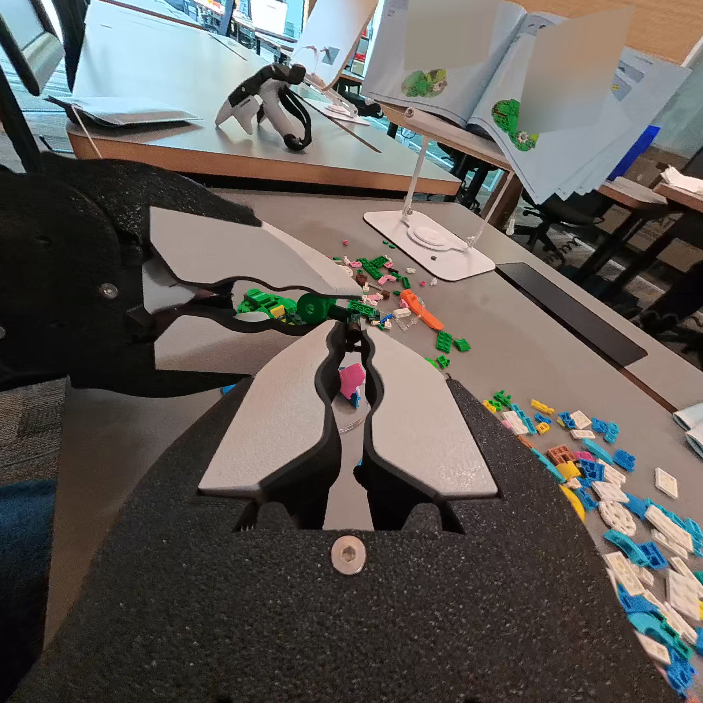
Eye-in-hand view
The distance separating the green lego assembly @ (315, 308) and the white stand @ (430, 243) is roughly 0.44 m.
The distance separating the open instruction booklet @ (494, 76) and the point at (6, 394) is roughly 1.38 m.
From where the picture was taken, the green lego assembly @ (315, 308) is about 0.15 m away.
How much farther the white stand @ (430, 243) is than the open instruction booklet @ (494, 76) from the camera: 0.15 m.
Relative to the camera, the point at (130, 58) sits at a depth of 0.80 m.
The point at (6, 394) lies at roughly 0.87 m from the camera.
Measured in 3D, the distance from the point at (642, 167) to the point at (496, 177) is 1.28 m.
